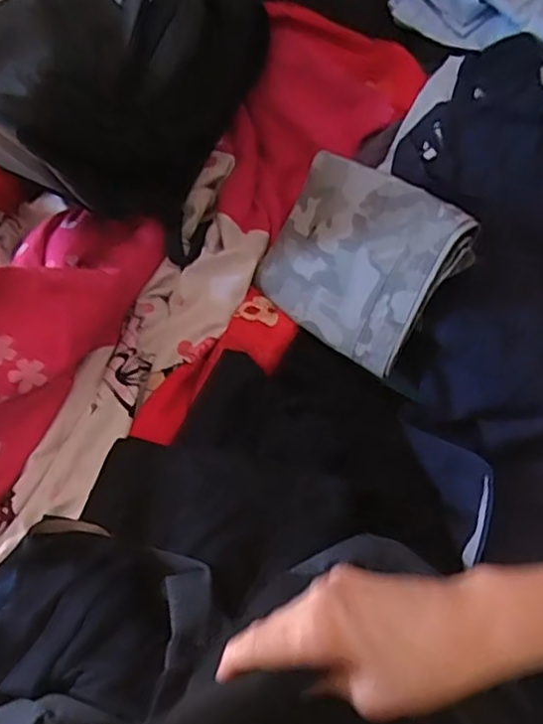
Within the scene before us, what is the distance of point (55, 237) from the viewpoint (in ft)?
2.77

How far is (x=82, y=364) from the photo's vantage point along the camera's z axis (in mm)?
792

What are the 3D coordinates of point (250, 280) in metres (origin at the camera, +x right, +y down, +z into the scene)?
(-0.029, -0.109, 0.895)

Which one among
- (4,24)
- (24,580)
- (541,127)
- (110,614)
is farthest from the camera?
(541,127)

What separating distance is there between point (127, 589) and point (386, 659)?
39.1cm

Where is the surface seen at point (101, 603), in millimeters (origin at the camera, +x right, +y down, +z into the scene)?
(-164, 233, 610)

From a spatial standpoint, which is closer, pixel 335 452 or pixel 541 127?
pixel 335 452

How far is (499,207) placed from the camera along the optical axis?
2.607 ft

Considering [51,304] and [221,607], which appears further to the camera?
[51,304]

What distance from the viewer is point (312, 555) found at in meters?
0.64

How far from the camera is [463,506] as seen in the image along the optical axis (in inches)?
27.34

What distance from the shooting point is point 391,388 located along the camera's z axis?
0.82 m

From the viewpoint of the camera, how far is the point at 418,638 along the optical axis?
0.30 m

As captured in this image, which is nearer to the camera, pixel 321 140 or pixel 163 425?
pixel 163 425

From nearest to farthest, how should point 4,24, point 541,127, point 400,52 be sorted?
point 4,24
point 541,127
point 400,52

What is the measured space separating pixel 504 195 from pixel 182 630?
610 millimetres

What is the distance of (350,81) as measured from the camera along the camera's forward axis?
94.9 cm

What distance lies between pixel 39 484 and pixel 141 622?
21.6 cm

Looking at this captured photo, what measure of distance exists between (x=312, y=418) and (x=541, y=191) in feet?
1.27

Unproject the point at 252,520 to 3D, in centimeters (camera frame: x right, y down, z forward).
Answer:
(-2.0, 16.7, 67.5)

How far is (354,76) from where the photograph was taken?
0.95 m

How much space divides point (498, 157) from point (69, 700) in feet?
2.47

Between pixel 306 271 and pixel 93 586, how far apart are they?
0.46m
